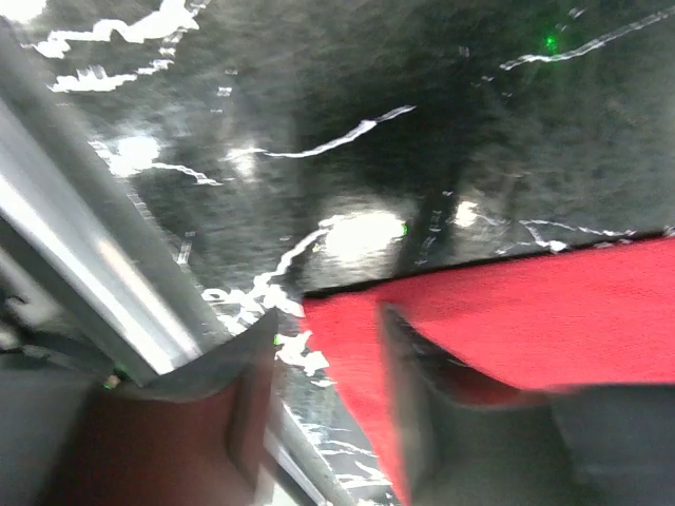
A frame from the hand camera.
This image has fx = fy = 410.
Question: Give me the depth of the napkin at (527, 306).
Answer: Roughly 0.140 metres from the viewpoint.

Question: The spot at pixel (577, 484): less than 0.05 metres from camera?
Answer: yes

Question: Which object, the spot at pixel (421, 244) or the spot at pixel (631, 164), has more distance to the camera?
Answer: I'd go with the spot at pixel (421, 244).

Question: The napkin at (527, 306) and the spot at pixel (406, 114): distance?
Answer: ~0.080 metres

Question: Let me know the depth of the spot at pixel (132, 265).
Answer: Depth: 0.179 metres.

